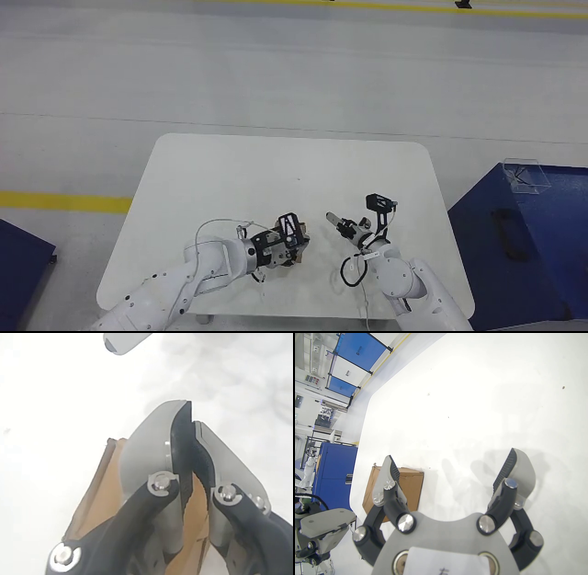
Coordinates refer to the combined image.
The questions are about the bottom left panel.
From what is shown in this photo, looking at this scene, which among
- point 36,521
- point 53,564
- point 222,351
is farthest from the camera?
point 36,521

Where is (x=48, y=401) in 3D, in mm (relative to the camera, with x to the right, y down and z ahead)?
(-122, -66, 345)

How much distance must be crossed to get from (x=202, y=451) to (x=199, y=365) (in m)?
0.20

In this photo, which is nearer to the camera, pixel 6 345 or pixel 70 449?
pixel 70 449

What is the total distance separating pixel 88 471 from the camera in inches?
11.63

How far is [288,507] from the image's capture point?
21.1 centimetres

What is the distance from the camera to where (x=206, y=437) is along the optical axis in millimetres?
116

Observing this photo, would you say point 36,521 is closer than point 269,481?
No

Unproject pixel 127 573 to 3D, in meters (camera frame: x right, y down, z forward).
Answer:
(-0.005, 0.031, 0.073)

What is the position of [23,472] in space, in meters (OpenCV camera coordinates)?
(-0.140, 0.020, 0.328)

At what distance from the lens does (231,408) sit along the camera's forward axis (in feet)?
0.83

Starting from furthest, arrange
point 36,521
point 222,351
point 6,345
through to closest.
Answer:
1. point 6,345
2. point 36,521
3. point 222,351

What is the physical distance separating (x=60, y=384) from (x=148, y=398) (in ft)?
0.41

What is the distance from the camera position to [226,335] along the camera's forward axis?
0.28 meters

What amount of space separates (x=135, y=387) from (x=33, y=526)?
18.4 cm

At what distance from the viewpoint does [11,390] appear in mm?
373

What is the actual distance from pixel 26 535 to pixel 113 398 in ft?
0.56

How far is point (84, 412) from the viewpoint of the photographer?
32.0 centimetres

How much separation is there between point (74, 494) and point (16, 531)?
7.6cm

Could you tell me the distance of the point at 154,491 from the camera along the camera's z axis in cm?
9.1

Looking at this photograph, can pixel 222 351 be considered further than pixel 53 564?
Yes

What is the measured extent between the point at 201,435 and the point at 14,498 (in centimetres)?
27.2

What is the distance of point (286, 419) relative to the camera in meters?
0.23
